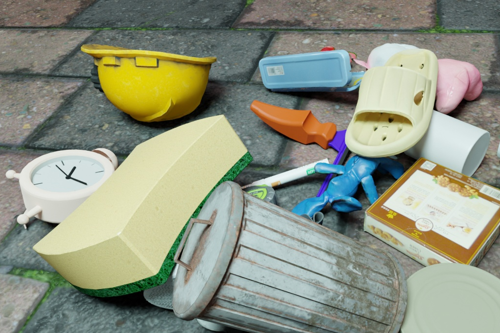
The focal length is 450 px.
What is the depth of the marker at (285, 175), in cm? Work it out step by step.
Edges: (242, 188), (328, 160)
Physical span across the view ≈ 13.7 cm
Span in pixels = √((328 − 242)² + (188 − 160)²) = 90 px
Depth = focal length × physical span ÷ span in pixels = 450 × 13.7 ÷ 90 = 68.5 cm
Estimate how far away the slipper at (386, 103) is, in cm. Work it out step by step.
Edges: (411, 49), (379, 157)
Physical span across the view ≈ 16.7 cm
Span in pixels = √((411 − 379)² + (157 − 49)²) = 113 px
Depth = focal length × physical span ÷ span in pixels = 450 × 16.7 ÷ 113 = 66.5 cm
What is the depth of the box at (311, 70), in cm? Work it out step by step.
Edges: (260, 72), (364, 72)
Physical span across the view ≈ 19.4 cm
Span in pixels = 364 − 260 = 104 px
Depth = focal length × physical span ÷ span in pixels = 450 × 19.4 ÷ 104 = 83.9 cm
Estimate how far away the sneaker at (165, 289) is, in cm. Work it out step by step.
Edges: (155, 305), (316, 213)
Physical span across the view ≈ 23.0 cm
Span in pixels = √((316 − 155)² + (305 − 213)²) = 185 px
Depth = focal length × physical span ÷ span in pixels = 450 × 23.0 ÷ 185 = 55.9 cm
